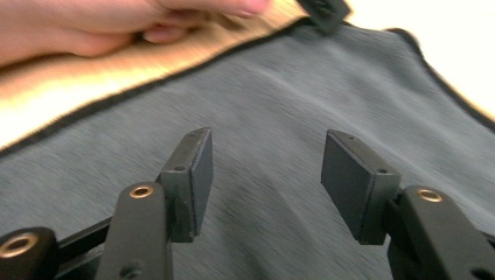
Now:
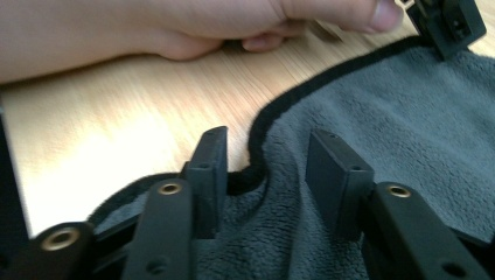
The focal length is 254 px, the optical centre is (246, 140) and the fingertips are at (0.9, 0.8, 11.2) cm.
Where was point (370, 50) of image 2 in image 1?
[269, 33]
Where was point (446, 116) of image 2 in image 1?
[328, 81]
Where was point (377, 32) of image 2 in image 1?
[253, 14]
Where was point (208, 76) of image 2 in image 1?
[119, 68]
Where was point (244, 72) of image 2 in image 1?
[152, 62]
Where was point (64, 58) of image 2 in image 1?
out of view
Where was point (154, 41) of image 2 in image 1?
[58, 40]
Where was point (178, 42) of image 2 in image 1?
[81, 39]
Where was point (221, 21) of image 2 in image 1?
[104, 16]
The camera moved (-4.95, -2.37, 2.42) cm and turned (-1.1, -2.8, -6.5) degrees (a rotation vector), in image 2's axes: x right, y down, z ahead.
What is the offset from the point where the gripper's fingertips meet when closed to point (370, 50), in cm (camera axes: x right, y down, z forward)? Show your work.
In image 1: (269, 33)
Lens distortion: small
With the camera's turn undone = (269, 33) rotated by (1.1, 2.8, 6.5) degrees = (294, 31)
Disparity in x = 294 - 370 = -76 px
Pixels from centre = 294 - 246 = 48 px
Depth = (focal length * move right - pixels from centre * move ahead) / disparity = (254 * (-4.95) - 48 * 2.42) / (-76) = (-1257.3 - 116.16) / (-76) = -1373.46 / (-76) = 18.1 cm
Right of the camera = (x - centre x) * depth / focal length = (370 - 246) * 18.1 / 254 = 8.8 cm
Down from the camera = (y - centre y) * depth / focal length = (50 - 140) * 18.1 / 254 = -6.4 cm
From the fingertips = (right, down, depth) - fingertips = (8.8, -6.4, 18.1) - (0.9, 0.8, 11.2) = (7.9, -7.2, 6.9) cm
Is that point where the fingertips would close? no
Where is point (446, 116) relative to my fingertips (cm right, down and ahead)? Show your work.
In image 1: (328, 81)
Lens distortion: small
With the camera's turn undone = (328, 81) rotated by (1.1, 2.8, 6.5) degrees = (349, 85)
Disparity in x = 349 - 446 = -97 px
Pixels from centre = 349 - 246 = 103 px
Depth = (focal length * move right - pixels from centre * move ahead) / disparity = (254 * (-4.95) - 103 * 2.42) / (-97) = (-1257.3 - 249.26) / (-97) = -1506.56 / (-97) = 15.5 cm
Right of the camera = (x - centre x) * depth / focal length = (446 - 246) * 15.5 / 254 = 12.2 cm
Down from the camera = (y - centre y) * depth / focal length = (116 - 140) * 15.5 / 254 = -1.5 cm
From the fingertips = (right, down, depth) - fingertips = (12.2, -1.5, 15.5) - (0.9, 0.8, 11.2) = (11.3, -2.3, 4.3) cm
Is that point where the fingertips would close? no
